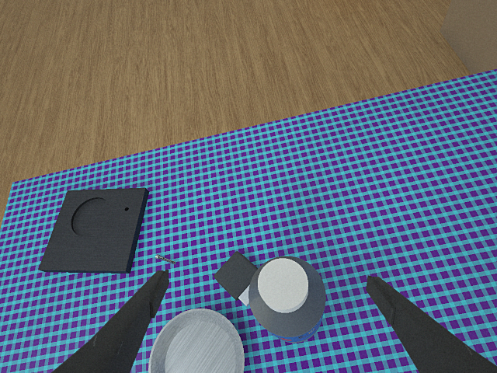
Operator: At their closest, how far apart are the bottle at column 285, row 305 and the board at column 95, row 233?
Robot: approximately 14.0 cm
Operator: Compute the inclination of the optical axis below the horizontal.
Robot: approximately 59°
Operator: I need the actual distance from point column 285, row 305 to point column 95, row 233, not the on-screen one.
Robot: approximately 25.0 cm
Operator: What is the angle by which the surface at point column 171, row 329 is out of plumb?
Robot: approximately 33°
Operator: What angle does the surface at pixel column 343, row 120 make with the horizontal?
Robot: approximately 0°
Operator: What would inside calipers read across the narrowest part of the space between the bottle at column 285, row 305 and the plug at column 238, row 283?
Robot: approximately 0.5 cm
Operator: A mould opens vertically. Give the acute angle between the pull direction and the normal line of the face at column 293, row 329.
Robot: approximately 58°
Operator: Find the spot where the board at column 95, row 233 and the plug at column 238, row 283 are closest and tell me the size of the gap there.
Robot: approximately 9.0 cm
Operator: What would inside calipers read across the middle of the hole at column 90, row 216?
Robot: approximately 4.7 cm
